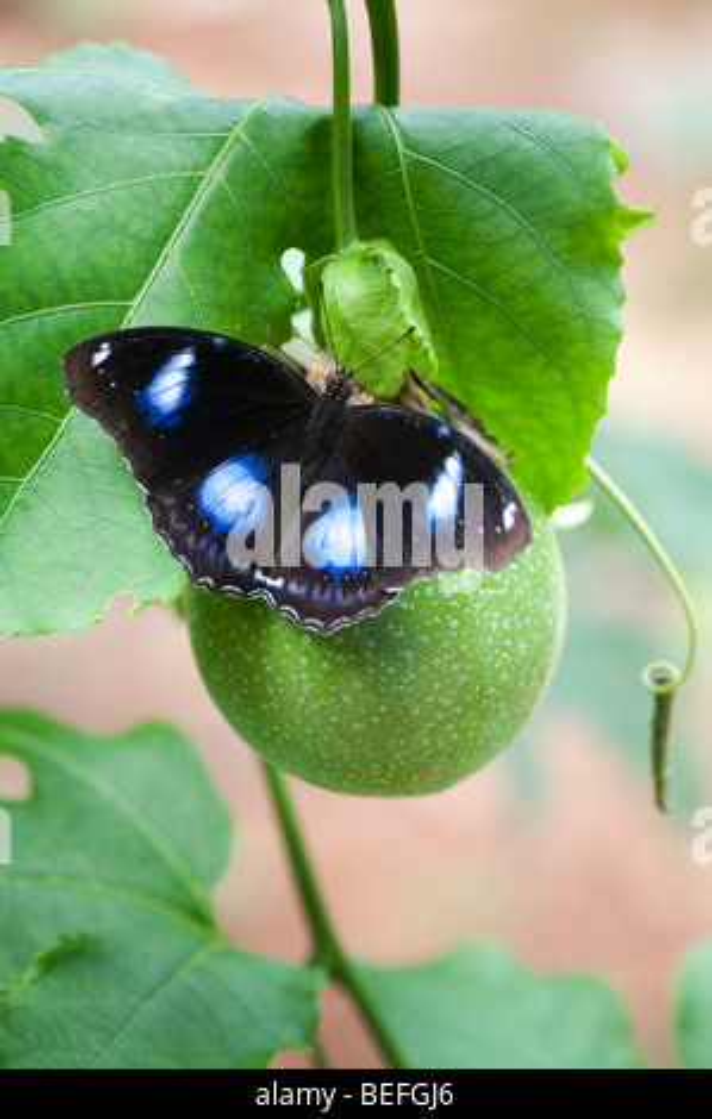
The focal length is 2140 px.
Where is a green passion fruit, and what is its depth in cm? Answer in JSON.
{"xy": [391, 677], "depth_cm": 31.8}
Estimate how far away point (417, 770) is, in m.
0.33
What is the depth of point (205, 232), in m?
0.32
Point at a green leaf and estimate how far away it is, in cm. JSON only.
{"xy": [508, 265], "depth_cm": 32.5}
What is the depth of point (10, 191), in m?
0.32
